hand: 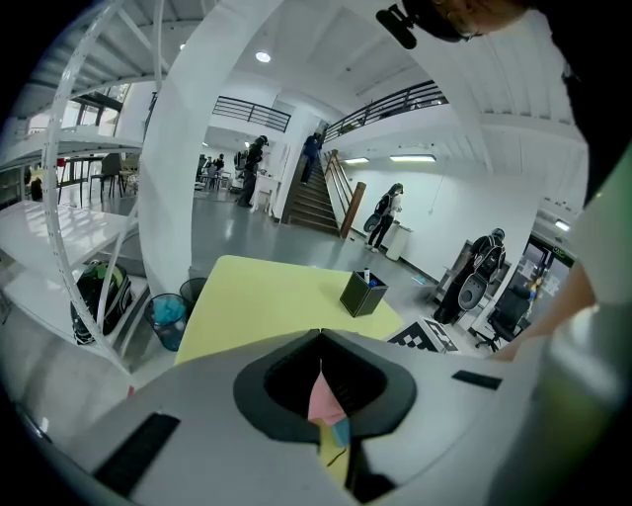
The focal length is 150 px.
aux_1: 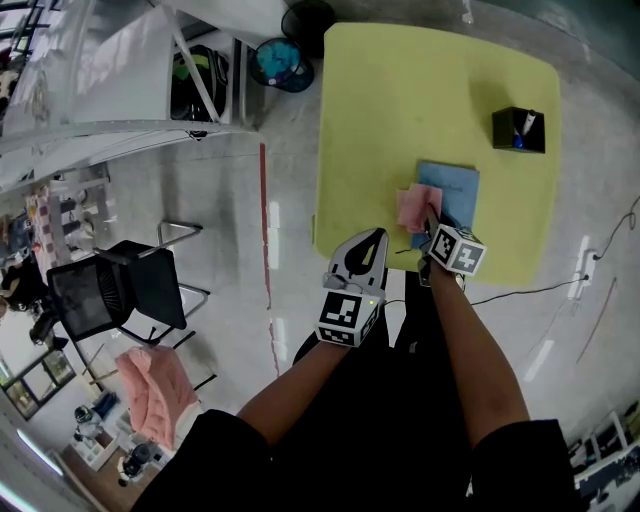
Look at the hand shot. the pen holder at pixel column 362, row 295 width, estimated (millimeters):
112
